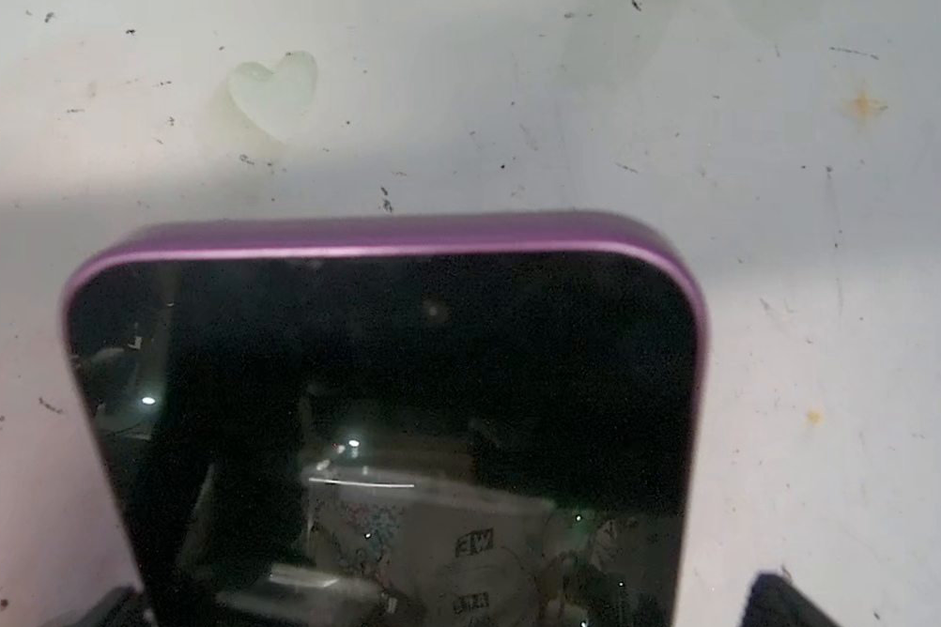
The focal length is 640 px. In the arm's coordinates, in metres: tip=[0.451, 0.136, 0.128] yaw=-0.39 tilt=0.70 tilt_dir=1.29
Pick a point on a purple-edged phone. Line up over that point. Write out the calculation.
Purple-edged phone: pixel (399, 442)
Spot straight below the gripper: (462, 504)
Error right in the image ≈ 0.000 m
Error up in the image ≈ 0.025 m
Image right, in the arm's axes = (cos(yaw), sin(yaw)) = (cos(-0.39), sin(-0.39)) = (0.925, -0.380)
Image up, in the arm's axes = (-sin(yaw), cos(yaw)) = (0.380, 0.925)
Move = error right × image right + error up × image up = 0.000 × (0.925, -0.380) + 0.025 × (0.380, 0.925) = (0.010, 0.023) m
Goal = tip + move = (0.451, 0.136) + (0.010, 0.023) = (0.461, 0.159) m
Length of the move = √(0.010² + 0.023²) = 0.025 m
Lined up to begin with (within 0.02 m)? 0.025 ≥ 0.02, so no
